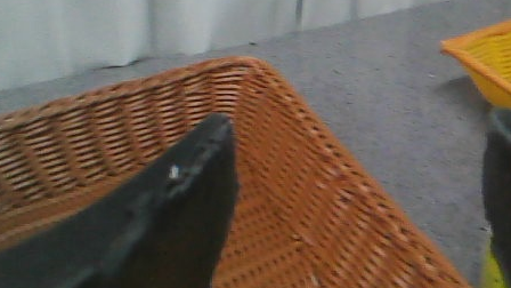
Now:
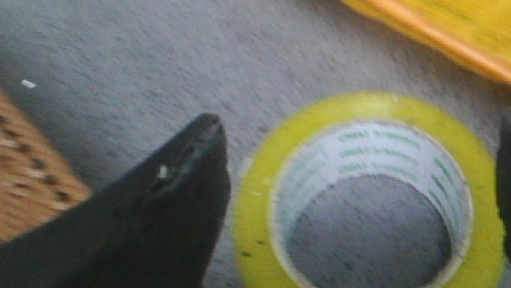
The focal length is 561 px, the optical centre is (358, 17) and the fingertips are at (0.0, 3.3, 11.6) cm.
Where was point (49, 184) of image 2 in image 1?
[373, 195]
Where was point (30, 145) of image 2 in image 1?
[357, 172]
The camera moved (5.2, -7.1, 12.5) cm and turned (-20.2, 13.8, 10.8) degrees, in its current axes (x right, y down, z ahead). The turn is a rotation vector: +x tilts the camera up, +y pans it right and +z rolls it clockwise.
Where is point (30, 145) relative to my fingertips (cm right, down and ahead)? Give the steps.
Same point in image 1: (357, 172)
Lens distortion: small
With the camera's turn undone = (357, 172) rotated by (20.2, -13.8, -10.8) degrees = (231, -18)
Shift in x = 231 − 30 = 201 px
Pixels from centre = 231 − 358 = -127 px
Depth = (focal length × move right − pixels from centre × move ahead) / shift = (561 × 5.2 − (-127) × 12.5) / 201 = (2917.2 − (-1587.5)) / 201 = 4504.7 / 201 = 22.4 cm
Right of the camera = (x − centre x) × depth / focal length = (30 − 358) × 22.4 / 561 = -13.1 cm
Down from the camera = (y − centre y) × depth / focal length = (145 − 17) × 22.4 / 561 = 5.1 cm
Offset = (right, down, depth) − fingertips = (-13.1, 5.1, 22.4) − (0.0, 3.3, 11.6) = (-13.1, 1.8, 10.8) cm
Would closing now pinch that exact spot? no
